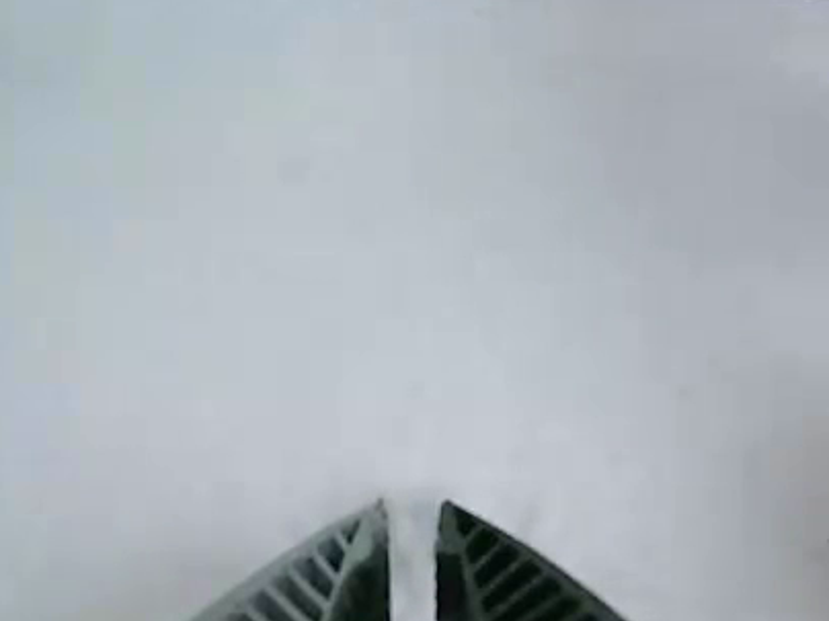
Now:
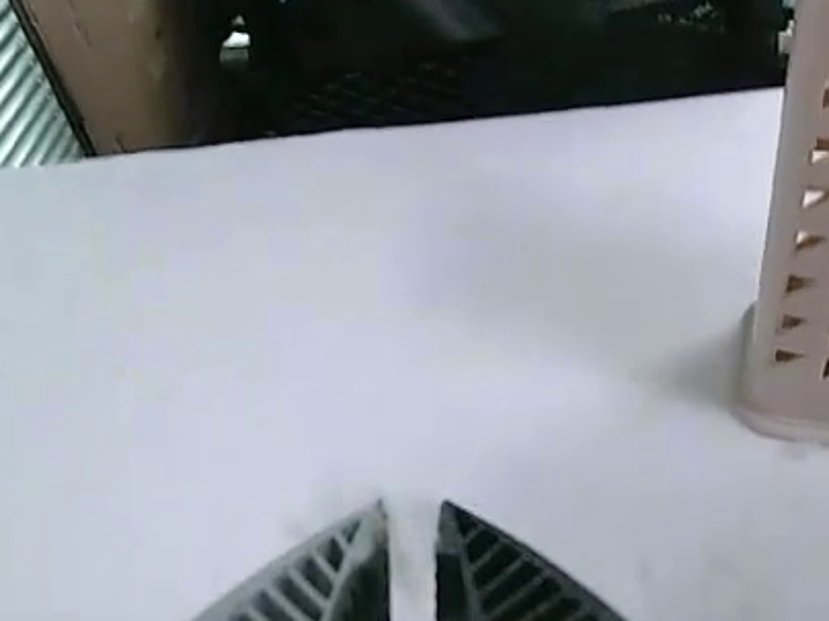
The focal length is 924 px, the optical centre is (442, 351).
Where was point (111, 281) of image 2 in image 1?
[431, 105]
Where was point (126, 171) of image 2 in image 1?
out of view
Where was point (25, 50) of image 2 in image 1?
out of view
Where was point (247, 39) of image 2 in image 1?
out of view
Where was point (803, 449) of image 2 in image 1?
out of view
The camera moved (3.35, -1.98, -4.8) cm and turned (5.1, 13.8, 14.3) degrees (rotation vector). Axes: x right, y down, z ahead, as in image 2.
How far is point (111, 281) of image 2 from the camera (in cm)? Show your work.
Same point in image 1: (431, 105)
Lens distortion: small
Corrected for the turn = (431, 105) rotated by (-5.1, -13.8, -14.3) degrees = (155, 221)
Shift in y = 221 - 281 = -60 px
Pixels from centre = 221 - 351 = -130 px
Depth = (focal length * move down - pixels from centre * move ahead) / shift = (924 * (-1.98) - (-130) * (-4.8)) / (-60) = (-1829.52 - 624) / (-60) = -2453.52 / (-60) = 40.9 cm
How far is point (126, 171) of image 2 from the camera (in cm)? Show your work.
Same point in image 1: out of view, so can't triangulate
Depth ~ 48.4 cm
